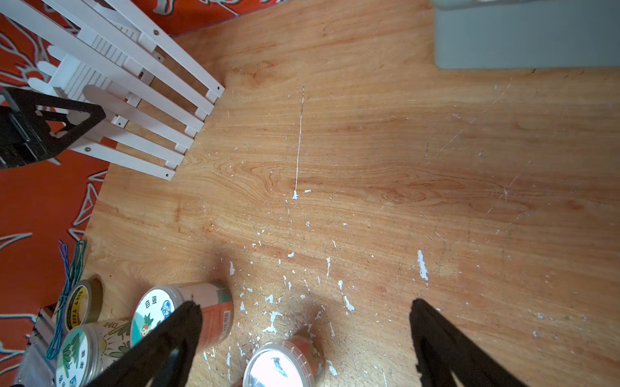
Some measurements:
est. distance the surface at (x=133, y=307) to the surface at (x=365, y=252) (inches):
16.7
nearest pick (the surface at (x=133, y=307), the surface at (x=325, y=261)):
surface at (x=325, y=261)
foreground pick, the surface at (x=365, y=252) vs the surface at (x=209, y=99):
surface at (x=365, y=252)
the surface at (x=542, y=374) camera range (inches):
6.9
